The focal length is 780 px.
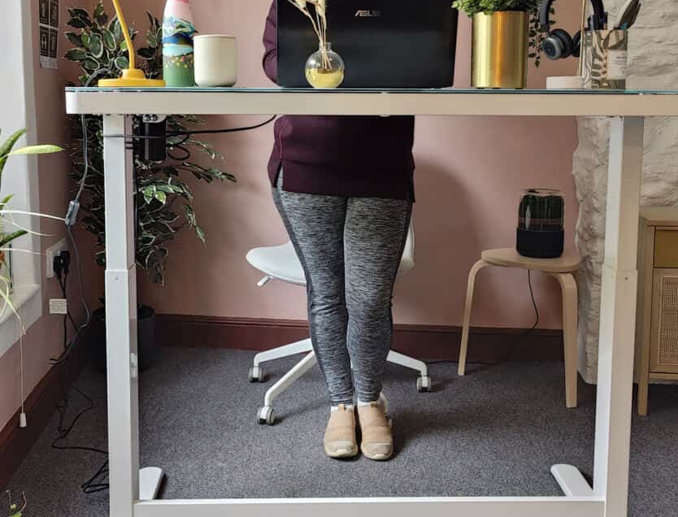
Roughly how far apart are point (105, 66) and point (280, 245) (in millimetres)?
972

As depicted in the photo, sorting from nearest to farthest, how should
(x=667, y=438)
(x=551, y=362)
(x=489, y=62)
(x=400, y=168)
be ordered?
(x=489, y=62) < (x=400, y=168) < (x=667, y=438) < (x=551, y=362)

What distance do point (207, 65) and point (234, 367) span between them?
5.57 feet

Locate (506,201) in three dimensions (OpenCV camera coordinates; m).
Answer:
(0.66, -0.23, 3.12)

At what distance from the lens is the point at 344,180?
204cm

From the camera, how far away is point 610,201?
1708mm

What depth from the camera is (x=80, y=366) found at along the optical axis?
2.91m

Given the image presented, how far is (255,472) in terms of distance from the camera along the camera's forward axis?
2.22 metres

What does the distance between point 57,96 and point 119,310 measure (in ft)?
4.30

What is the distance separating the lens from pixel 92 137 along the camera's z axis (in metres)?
2.68

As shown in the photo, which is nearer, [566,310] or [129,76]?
[129,76]

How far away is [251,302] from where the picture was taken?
326 cm

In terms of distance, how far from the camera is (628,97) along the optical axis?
1.51 meters

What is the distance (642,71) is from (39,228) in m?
2.17

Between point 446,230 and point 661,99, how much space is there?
5.45 ft

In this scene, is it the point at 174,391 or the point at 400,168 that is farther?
the point at 174,391

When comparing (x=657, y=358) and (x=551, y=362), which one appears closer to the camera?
(x=657, y=358)

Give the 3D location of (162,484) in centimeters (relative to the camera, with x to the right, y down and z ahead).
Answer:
(-47, 60, 212)

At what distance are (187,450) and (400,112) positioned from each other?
4.33 feet

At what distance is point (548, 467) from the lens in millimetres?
2285

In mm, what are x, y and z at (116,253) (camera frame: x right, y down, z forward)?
(-475, -12, 1648)

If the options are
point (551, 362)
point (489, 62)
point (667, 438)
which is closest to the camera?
point (489, 62)

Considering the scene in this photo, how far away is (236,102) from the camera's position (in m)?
1.48
